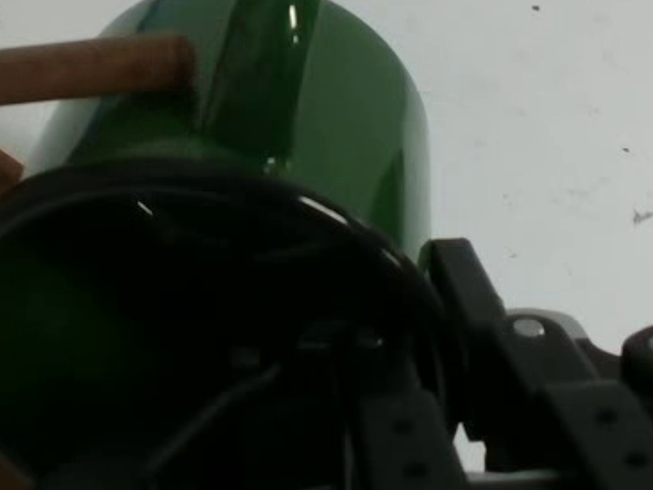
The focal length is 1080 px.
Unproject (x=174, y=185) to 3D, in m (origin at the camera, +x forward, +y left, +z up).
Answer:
(0.146, 0.021, 0.008)

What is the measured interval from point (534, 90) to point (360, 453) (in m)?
0.319

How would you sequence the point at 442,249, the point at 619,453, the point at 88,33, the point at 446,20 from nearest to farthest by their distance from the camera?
1. the point at 619,453
2. the point at 442,249
3. the point at 88,33
4. the point at 446,20

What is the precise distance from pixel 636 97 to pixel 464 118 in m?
0.080

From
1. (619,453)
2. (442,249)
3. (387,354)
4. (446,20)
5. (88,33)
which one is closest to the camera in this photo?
(619,453)

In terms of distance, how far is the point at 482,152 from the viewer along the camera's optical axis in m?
0.393

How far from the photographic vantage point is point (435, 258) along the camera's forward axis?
184 mm

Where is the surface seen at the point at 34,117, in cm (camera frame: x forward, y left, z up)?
(33.3, 9.2, 4.0)

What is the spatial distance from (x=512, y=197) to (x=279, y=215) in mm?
249

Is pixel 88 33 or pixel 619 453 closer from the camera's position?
pixel 619 453

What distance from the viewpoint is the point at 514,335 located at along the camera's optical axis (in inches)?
5.99

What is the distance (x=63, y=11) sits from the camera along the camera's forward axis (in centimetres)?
36.0

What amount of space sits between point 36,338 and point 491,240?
0.689 ft

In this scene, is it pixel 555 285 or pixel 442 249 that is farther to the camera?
pixel 555 285

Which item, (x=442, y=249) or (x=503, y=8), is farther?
(x=503, y=8)

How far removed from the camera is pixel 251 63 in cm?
15.7

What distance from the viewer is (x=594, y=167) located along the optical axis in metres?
0.408

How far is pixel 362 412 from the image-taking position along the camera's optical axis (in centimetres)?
12.6

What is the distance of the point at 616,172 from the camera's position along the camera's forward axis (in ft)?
1.346

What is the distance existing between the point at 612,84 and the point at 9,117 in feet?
0.771

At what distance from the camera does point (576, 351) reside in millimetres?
147

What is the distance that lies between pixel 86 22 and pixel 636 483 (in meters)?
0.293

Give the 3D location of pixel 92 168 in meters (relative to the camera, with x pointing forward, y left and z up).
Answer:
(0.148, 0.032, 0.011)
